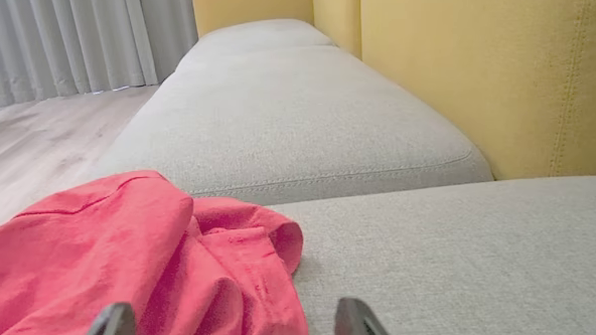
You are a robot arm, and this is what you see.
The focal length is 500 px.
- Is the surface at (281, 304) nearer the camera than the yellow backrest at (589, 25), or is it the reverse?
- It looks like the surface at (281, 304) is nearer.
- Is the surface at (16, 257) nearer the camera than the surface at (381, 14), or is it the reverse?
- It looks like the surface at (16, 257) is nearer.
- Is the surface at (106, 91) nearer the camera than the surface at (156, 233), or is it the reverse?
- It looks like the surface at (156, 233) is nearer.
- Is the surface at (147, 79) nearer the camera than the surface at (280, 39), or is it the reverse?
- It looks like the surface at (280, 39) is nearer.
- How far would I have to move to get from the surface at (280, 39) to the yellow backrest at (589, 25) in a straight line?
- Roughly 1.382 meters.
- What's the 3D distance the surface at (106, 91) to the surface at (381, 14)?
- My estimate is 2.827 meters.
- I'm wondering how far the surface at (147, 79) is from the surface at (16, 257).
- Straight line: 3.613 meters.
